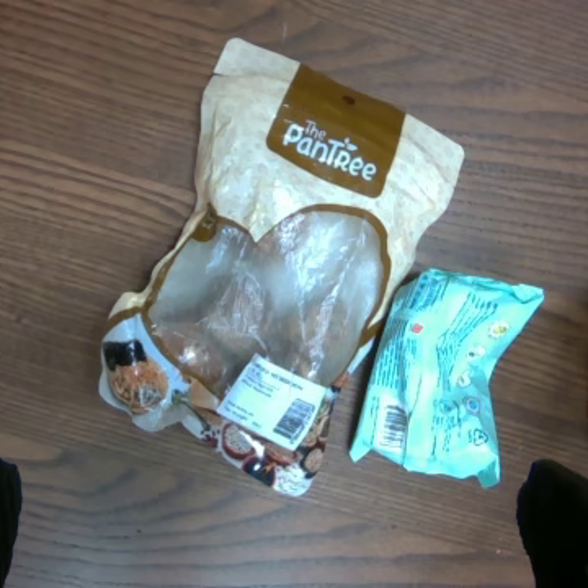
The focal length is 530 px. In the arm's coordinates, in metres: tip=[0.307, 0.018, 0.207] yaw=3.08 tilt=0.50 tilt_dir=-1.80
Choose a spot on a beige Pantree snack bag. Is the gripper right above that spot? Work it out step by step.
Beige Pantree snack bag: at (236, 343)
Where the gripper would land: (229, 372)
Gap right in the image ≈ 0.003 m
Gap up in the image ≈ 0.014 m
Image right, in the arm's axes = (cos(yaw), sin(yaw)) = (cos(3.08), sin(3.08)) = (-0.998, 0.062)
Image up, in the arm's axes = (-sin(yaw), cos(yaw)) = (-0.062, -0.998)
Move = gap right · image right + gap up · image up = 0.003 · (-0.998, 0.062) + 0.014 · (-0.062, -0.998) = (-0.004, -0.014) m
Target = tip + move = (0.307, 0.018) + (-0.004, -0.014) = (0.303, 0.004) m
Distance to move = √((-0.004)² + (-0.014)²) = 0.015 m
Lined up (within 0.02 m)? 0.015 < 0.02, so yes
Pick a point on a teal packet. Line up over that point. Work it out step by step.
Teal packet: at (461, 316)
Where the gripper would land: (229, 372)
Gap right in the image ≈ 0.124 m
Gap up in the image ≈ 0.031 m
Image right, in the arm's axes = (cos(yaw), sin(yaw)) = (cos(3.08), sin(3.08)) = (-0.998, 0.062)
Image up, in the arm's axes = (-sin(yaw), cos(yaw)) = (-0.062, -0.998)
Move = gap right · image right + gap up · image up = 0.124 · (-0.998, 0.062) + 0.031 · (-0.062, -0.998) = (-0.126, -0.023) m
Target = tip + move = (0.307, 0.018) + (-0.126, -0.023) = (0.181, -0.005) m
Distance to move = √((-0.126)² + (-0.023)²) = 0.128 m
Lined up to begin with (within 0.02 m)? 0.128 ≥ 0.02, so no
